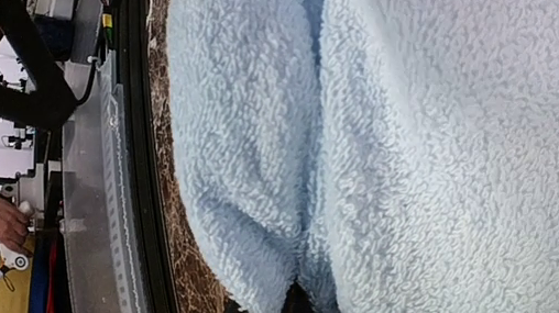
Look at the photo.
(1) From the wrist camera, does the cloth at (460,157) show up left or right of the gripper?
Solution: Right
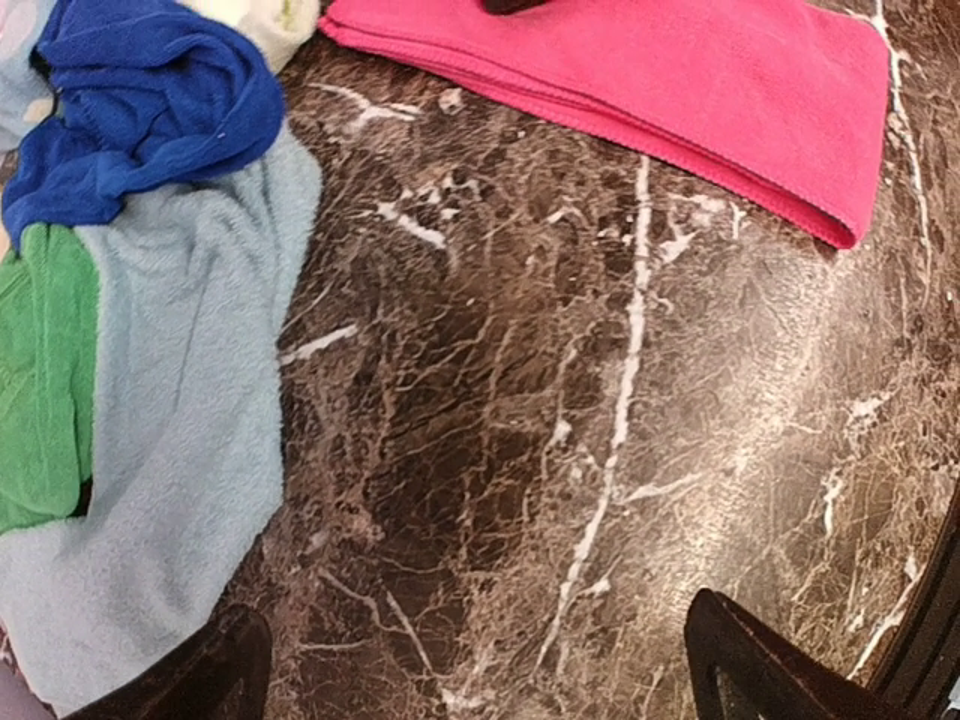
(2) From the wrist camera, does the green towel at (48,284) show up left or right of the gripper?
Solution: Left
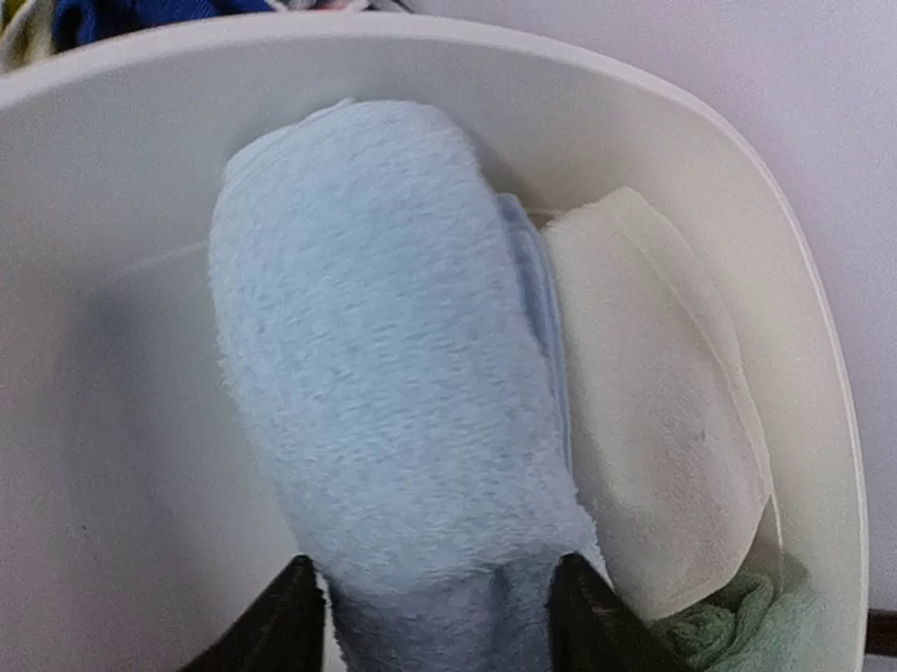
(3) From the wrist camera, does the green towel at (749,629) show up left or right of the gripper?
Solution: Right
